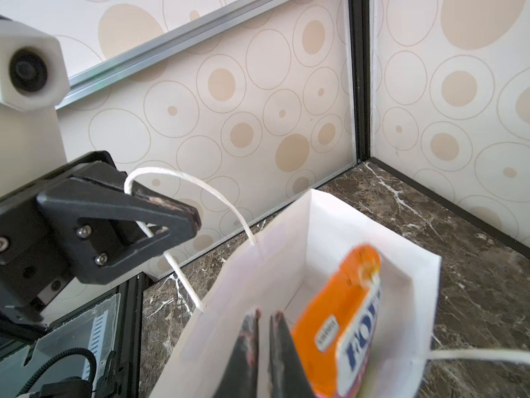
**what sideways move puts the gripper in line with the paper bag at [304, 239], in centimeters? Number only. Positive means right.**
5.0

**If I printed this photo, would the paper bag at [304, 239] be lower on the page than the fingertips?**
no

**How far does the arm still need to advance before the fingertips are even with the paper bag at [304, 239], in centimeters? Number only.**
14.5

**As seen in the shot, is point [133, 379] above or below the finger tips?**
below

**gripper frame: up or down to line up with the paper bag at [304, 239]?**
down

